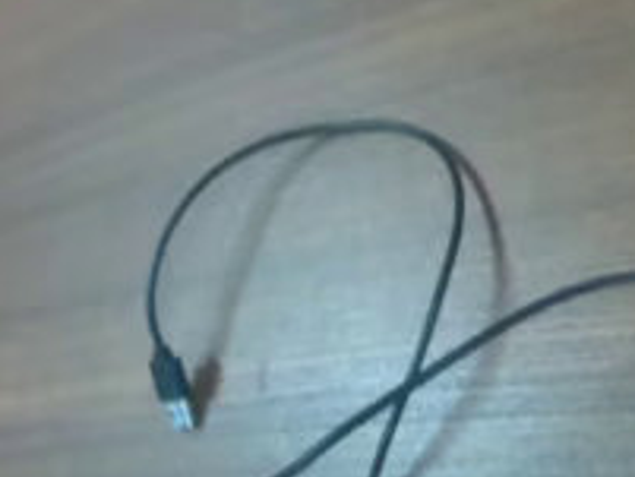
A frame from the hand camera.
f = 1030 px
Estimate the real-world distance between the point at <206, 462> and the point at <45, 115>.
22.5 centimetres
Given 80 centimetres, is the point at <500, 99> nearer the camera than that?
yes
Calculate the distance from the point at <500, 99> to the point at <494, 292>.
7.3 centimetres
